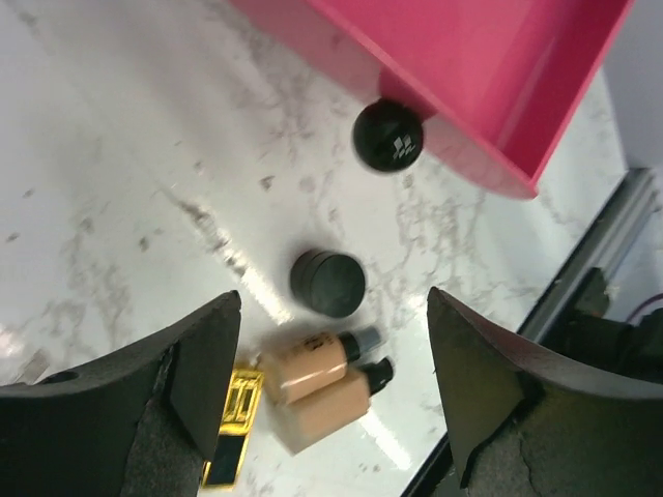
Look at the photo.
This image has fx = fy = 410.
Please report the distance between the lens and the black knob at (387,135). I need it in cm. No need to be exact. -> 16
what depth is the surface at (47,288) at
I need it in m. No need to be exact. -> 0.21
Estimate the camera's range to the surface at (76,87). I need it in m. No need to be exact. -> 0.21
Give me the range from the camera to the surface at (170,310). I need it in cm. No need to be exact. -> 24
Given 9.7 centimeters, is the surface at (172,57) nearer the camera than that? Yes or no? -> no
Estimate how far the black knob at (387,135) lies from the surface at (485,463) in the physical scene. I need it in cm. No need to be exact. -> 12
